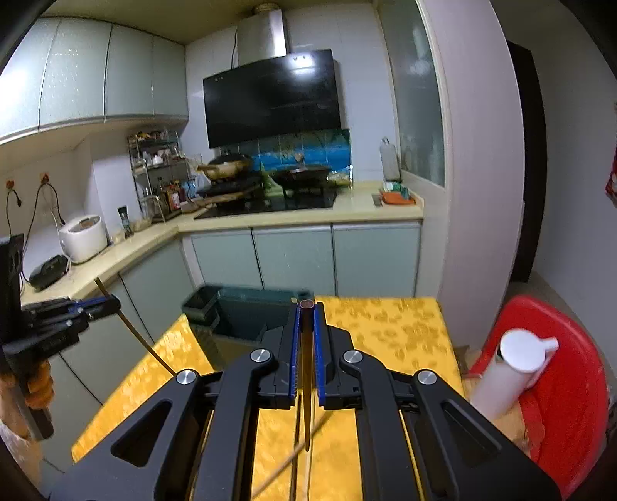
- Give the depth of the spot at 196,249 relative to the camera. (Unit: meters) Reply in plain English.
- Seen from the camera, the spot at 196,249 lies at a depth of 1.17 meters.
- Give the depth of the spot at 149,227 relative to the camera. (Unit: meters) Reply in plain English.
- Seen from the camera, the spot at 149,227 lies at a depth of 1.21 meters.
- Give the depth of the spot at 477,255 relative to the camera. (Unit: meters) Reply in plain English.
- Seen from the camera, the spot at 477,255 lies at a depth of 0.65 meters.
